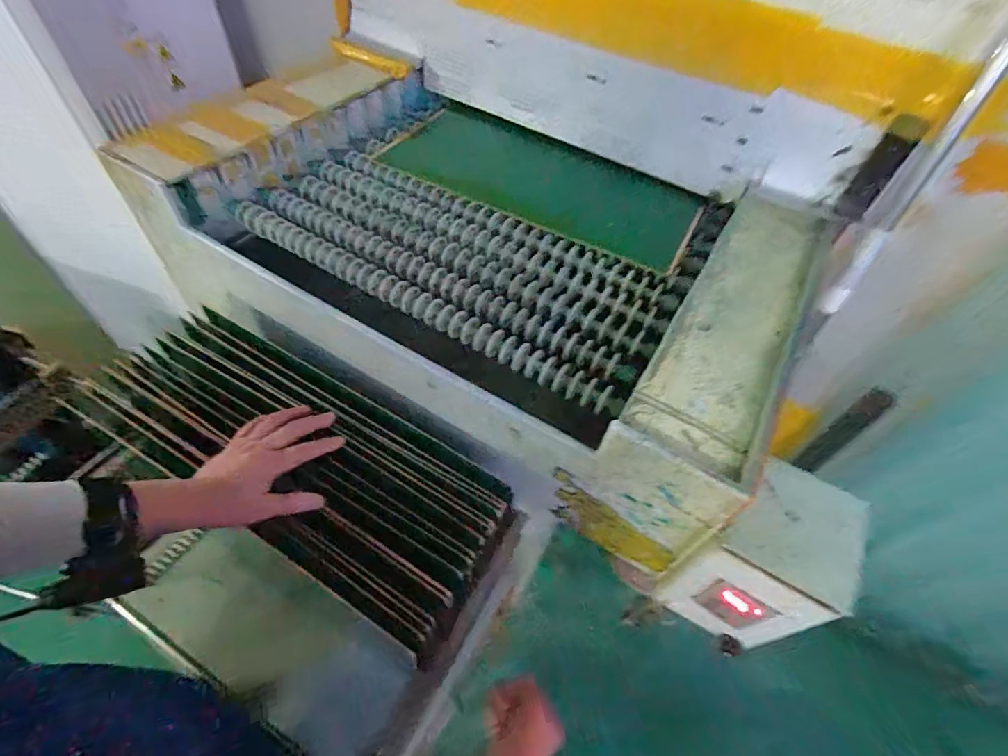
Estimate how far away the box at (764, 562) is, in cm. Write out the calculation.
Opposite edges: (837, 488), (715, 635)
Actual span ≈ 22.3 cm
Apparent span = √((837 - 715)² + (635 - 488)²) = 191 px
Focal length ≈ 480 px
Distance from the camera = focal length · actual span / apparent span = 480 · 22.3 / 191 = 56.0 cm
